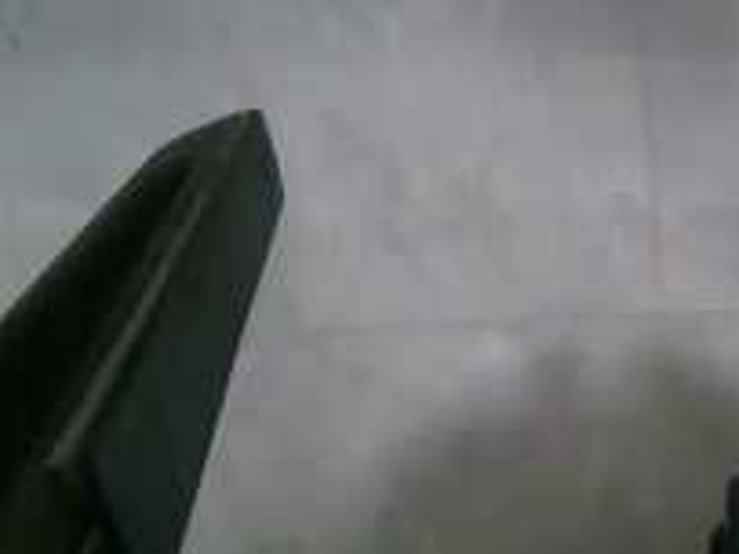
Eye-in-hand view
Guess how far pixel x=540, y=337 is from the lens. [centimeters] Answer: 77.5 centimeters
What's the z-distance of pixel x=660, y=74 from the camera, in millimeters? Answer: 797 millimeters
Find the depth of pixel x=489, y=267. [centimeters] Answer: 78.2 centimeters
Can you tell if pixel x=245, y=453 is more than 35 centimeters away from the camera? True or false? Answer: true
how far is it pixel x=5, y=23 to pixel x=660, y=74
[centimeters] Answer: 42.1 centimeters
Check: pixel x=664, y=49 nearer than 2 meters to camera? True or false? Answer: true
